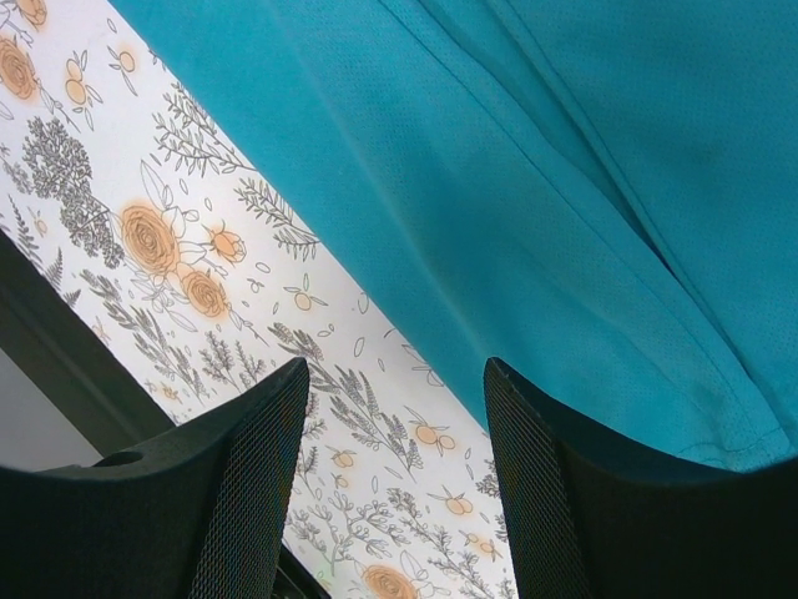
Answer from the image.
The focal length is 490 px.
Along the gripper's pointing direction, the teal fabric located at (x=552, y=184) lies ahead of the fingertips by 51 mm.
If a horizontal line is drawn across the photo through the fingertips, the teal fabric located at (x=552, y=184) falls above it.
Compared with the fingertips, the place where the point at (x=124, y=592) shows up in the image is lower.
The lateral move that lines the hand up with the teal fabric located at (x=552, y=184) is 51 mm right.
